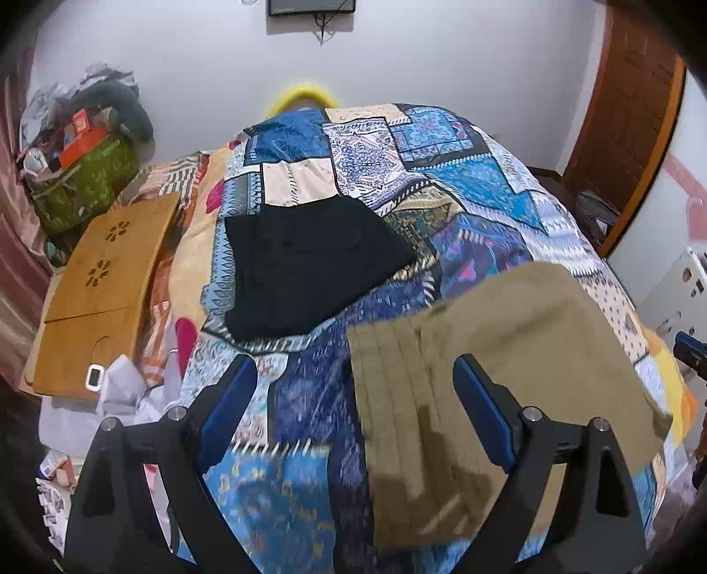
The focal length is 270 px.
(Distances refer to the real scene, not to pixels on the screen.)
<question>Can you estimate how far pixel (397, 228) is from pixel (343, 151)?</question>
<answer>28.3cm</answer>
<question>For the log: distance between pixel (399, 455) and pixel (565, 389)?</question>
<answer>14.9cm</answer>
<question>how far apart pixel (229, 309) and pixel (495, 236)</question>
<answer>37.2cm</answer>
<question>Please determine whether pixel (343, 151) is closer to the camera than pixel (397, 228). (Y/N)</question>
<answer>N</answer>
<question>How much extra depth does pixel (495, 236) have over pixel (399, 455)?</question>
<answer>19.9cm</answer>
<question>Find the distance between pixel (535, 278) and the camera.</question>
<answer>27.6cm</answer>
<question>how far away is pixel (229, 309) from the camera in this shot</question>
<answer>32.2cm</answer>
